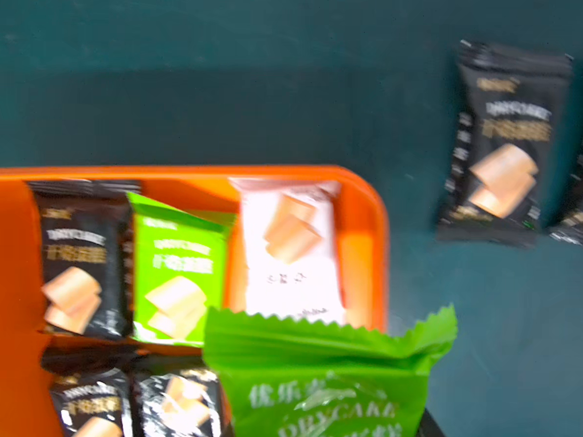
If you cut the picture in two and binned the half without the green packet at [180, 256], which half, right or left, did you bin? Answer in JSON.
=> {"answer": "right"}
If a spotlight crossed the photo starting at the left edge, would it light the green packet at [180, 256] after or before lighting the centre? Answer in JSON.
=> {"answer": "before"}
